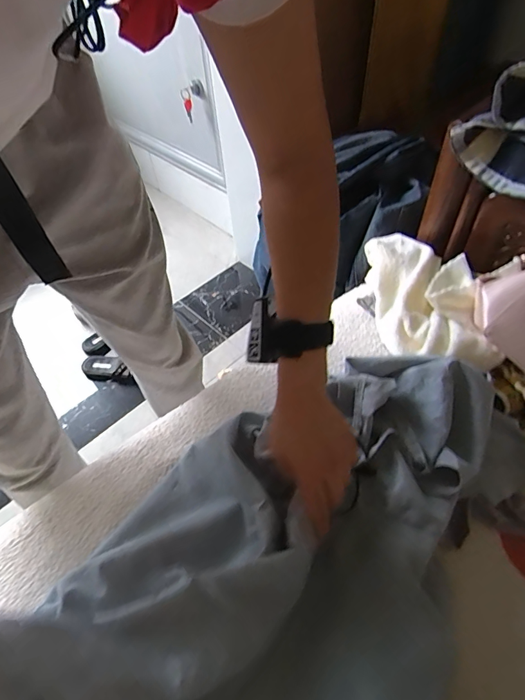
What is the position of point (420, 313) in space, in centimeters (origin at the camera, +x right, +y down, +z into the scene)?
(23.2, -5.3, 59.1)

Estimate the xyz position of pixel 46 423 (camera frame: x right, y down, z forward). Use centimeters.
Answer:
(-32.4, 11.0, 60.3)

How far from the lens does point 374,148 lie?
0.829 metres

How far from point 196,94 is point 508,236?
3.624ft

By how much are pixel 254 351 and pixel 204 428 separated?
0.646 ft

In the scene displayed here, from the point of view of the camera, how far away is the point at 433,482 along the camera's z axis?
0.441 m

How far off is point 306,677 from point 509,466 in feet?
1.151

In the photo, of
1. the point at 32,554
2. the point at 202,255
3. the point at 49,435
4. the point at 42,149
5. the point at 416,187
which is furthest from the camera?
the point at 202,255

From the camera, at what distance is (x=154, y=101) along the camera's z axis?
134.9 cm

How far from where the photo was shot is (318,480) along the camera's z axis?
1.219 feet

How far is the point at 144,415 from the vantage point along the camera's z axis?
111.5cm

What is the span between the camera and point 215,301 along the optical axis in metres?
1.389

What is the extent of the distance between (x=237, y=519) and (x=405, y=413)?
0.234 m

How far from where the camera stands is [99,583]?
0.403 metres

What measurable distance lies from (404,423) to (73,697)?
0.394 meters

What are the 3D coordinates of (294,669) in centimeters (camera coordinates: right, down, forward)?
(2.7, 26.1, 32.9)

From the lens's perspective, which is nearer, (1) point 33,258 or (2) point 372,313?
(1) point 33,258

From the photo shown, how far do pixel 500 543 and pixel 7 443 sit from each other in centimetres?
61.8

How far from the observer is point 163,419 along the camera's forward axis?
23.19 inches

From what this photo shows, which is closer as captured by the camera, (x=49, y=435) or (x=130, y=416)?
(x=49, y=435)

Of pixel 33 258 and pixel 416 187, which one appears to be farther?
pixel 416 187

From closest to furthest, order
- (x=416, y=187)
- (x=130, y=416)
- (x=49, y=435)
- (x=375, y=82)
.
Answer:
(x=49, y=435)
(x=416, y=187)
(x=130, y=416)
(x=375, y=82)

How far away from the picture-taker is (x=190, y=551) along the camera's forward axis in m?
0.432
